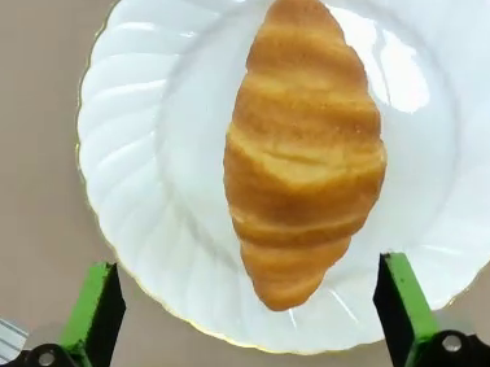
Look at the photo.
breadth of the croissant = 68 mm
